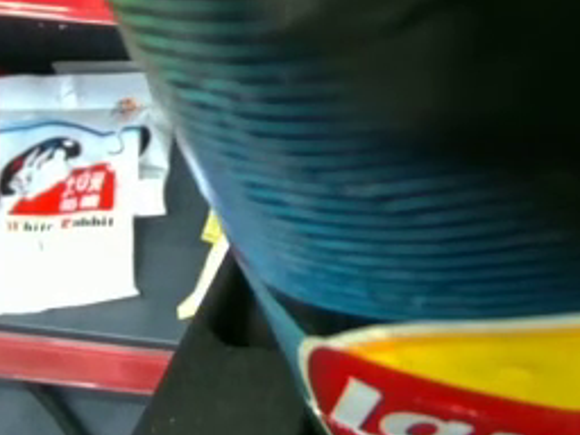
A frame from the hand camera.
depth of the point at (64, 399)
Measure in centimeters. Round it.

about 104 centimeters

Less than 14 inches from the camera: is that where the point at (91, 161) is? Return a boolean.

false

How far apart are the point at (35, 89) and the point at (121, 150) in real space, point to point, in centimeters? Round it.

about 11 centimeters

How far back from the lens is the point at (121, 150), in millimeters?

about 675 millimeters

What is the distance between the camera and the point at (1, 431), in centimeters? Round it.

about 104 centimeters

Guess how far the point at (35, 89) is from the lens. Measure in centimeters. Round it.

about 71 centimeters

